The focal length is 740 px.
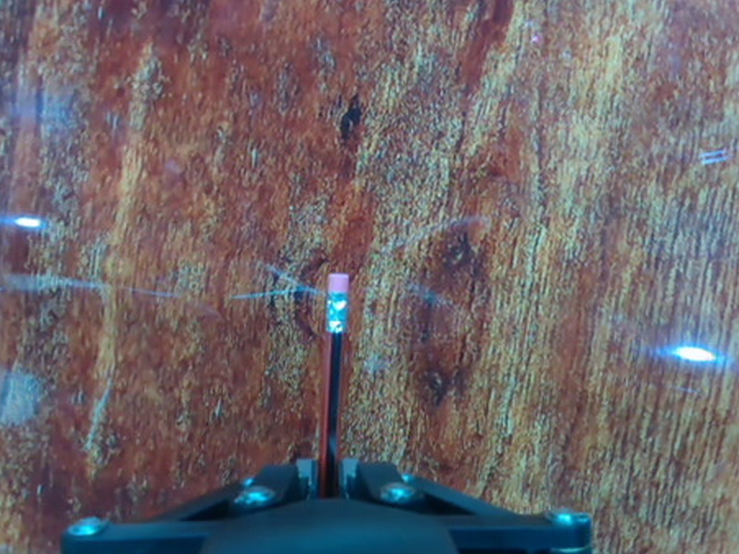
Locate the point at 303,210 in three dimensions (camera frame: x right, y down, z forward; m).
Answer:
(-0.028, -0.028, 0.311)

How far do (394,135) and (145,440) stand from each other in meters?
0.170

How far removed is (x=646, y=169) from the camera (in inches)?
11.94

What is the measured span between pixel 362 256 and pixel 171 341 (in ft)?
0.298

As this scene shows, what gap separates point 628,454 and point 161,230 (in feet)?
0.712

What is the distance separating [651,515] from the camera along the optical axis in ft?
1.028

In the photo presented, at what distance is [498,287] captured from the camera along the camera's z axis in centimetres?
30.9

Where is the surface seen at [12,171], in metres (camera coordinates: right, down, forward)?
(-0.154, -0.046, 0.315)

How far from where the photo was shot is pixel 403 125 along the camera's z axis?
1.008ft

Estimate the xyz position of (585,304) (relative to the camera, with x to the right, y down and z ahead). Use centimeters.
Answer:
(8.9, 1.1, 30.8)

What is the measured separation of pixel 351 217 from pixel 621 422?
0.140m

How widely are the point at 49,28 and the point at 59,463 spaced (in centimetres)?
18.8

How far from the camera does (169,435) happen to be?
320 mm

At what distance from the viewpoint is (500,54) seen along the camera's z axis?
303 millimetres

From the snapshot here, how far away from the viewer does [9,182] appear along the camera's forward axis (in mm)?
315

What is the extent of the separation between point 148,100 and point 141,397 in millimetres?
128

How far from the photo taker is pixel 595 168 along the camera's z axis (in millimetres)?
305

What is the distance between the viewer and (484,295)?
0.310 m
